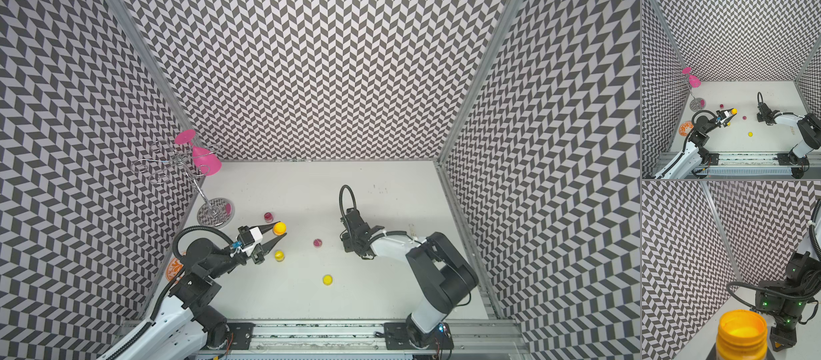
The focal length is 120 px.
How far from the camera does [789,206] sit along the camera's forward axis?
1.935 feet

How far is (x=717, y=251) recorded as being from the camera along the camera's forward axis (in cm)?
82.1

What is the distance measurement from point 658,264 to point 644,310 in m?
0.191

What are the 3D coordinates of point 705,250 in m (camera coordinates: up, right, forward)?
(0.116, -0.158, 0.746)

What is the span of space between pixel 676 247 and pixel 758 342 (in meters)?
0.643

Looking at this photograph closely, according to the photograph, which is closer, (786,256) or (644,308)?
(644,308)

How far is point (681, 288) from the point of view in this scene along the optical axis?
60.3 cm

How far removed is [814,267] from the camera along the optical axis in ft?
0.788

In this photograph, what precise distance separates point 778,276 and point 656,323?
0.720 meters

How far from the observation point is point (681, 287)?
23.93 inches

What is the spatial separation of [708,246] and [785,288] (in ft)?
1.985

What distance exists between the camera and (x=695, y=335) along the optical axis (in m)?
0.582

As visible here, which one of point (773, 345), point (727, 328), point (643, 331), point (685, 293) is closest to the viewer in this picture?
point (727, 328)

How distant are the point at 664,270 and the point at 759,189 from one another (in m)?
0.614

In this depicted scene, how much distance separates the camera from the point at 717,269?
31.76 inches

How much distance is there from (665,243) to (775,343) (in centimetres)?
60.6

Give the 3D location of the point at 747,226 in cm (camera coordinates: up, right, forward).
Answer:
(25.5, 10.6, 75.2)

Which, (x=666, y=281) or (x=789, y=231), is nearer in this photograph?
(x=666, y=281)

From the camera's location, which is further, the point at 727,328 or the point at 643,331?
the point at 643,331

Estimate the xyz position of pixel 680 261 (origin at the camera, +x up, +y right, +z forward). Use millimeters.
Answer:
(39, -267, 618)

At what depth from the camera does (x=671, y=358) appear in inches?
20.86

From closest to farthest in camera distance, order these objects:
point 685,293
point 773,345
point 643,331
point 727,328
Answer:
point 727,328
point 773,345
point 643,331
point 685,293

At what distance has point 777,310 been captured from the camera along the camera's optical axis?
27.3 centimetres
